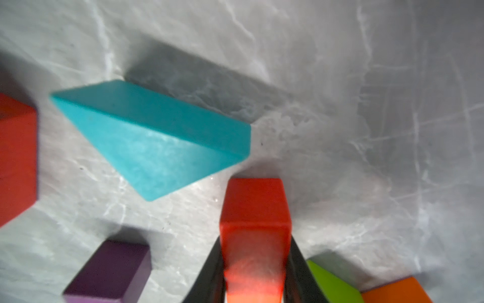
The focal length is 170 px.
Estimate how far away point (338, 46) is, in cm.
6.8
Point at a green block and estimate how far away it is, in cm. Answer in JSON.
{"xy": [340, 293], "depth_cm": 12.1}
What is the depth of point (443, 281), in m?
0.136
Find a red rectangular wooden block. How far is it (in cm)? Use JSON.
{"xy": [256, 226], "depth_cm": 6.7}
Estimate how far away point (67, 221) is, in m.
0.107
